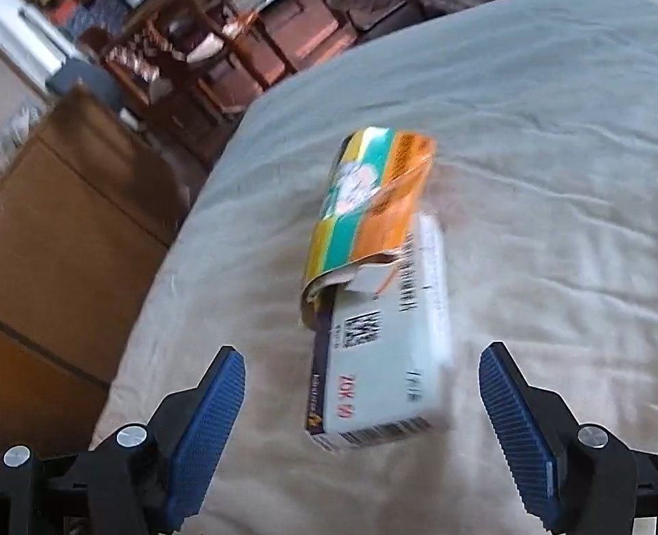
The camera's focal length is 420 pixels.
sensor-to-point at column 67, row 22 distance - 267.8 cm
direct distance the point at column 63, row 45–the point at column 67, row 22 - 29.0 cm
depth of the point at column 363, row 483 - 14.4 cm
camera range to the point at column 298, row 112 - 33.9 cm
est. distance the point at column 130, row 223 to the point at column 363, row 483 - 118.4 cm
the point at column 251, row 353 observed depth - 21.8 cm
